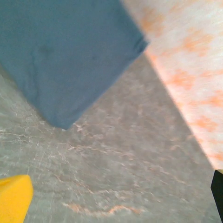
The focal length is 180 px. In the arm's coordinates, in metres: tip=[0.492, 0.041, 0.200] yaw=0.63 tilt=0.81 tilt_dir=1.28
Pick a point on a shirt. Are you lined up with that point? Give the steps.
Shirt: pixel (61, 51)
Going straight down, the gripper lands at: (29, 139)
Error right in the image ≈ 0.043 m
Error up in the image ≈ 0.127 m
Image right, in the arm's axes = (cos(yaw), sin(yaw)) = (cos(0.63), sin(0.63)) = (0.808, 0.589)
Image up, in the arm's axes = (-sin(yaw), cos(yaw)) = (-0.589, 0.808)
Move = error right · image right + error up · image up = 0.043 · (0.808, 0.589) + 0.127 · (-0.589, 0.808) = (-0.040, 0.128) m
New position = tip + move = (0.492, 0.041) + (-0.040, 0.128) = (0.452, 0.169) m
Distance to move = √((-0.040)² + 0.128²) = 0.134 m
Lined up (within 0.02 m)? 0.134 ≥ 0.02, so no
